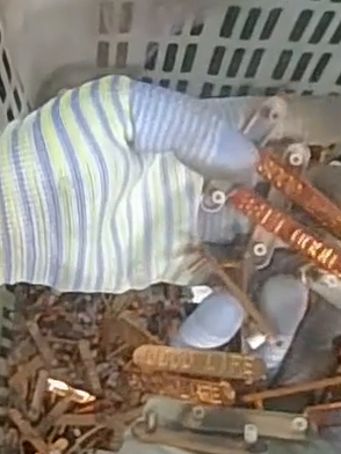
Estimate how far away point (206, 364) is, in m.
0.319
